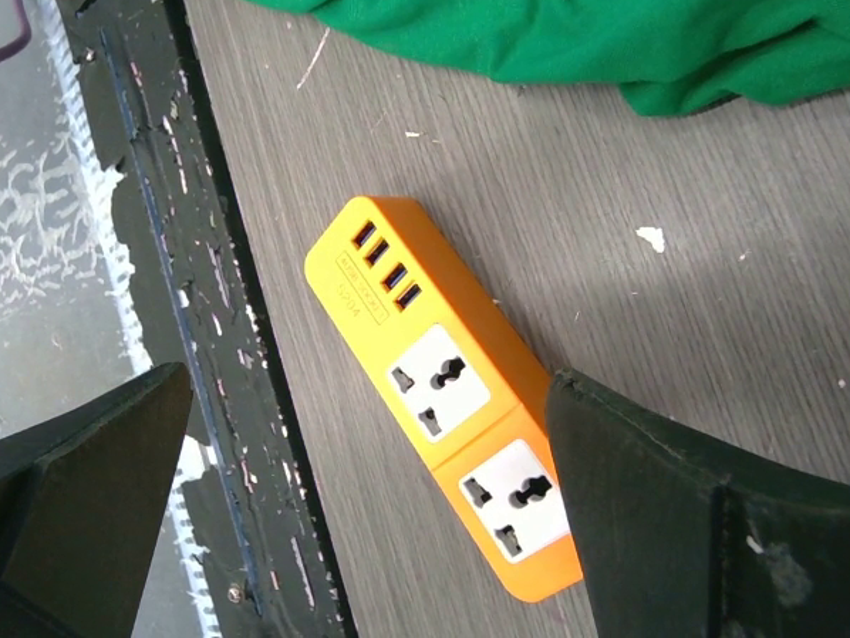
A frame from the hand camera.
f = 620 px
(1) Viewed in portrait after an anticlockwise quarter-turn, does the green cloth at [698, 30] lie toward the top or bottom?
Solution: top
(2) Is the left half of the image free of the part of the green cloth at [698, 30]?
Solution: yes
